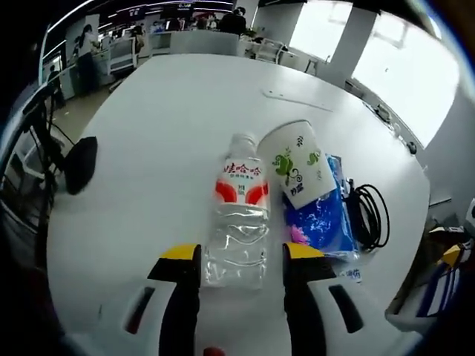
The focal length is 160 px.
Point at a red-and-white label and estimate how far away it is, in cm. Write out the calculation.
Location: (241, 185)
Endpoints: (218, 178), (267, 185)
Size in the image = √((267 − 218)² + (185 − 178)²) = 49 px
Real size ≈ 4.1 cm
Distance from the camera = focal length × real size / size in the image = 160 × 4.1 / 49 = 13.4 cm
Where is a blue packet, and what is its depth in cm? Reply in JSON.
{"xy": [319, 225], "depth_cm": 15.2}
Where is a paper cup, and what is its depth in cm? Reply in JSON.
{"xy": [291, 153], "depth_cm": 14.4}
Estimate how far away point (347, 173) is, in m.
0.266
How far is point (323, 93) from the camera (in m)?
0.620
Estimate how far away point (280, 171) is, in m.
0.152
